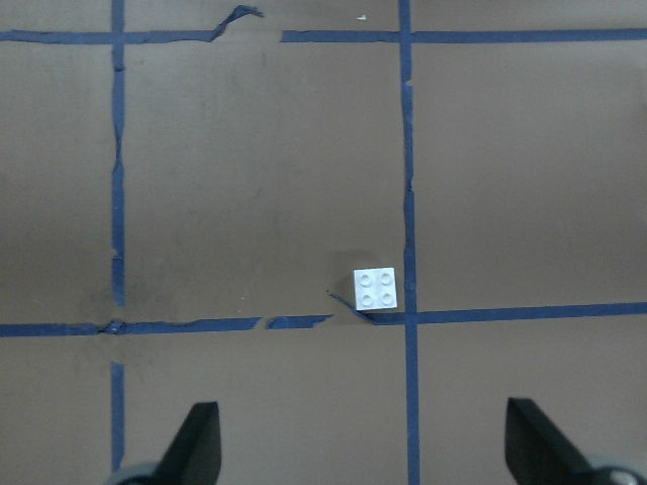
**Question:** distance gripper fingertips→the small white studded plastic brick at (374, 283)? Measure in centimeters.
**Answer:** 20.8 centimeters.

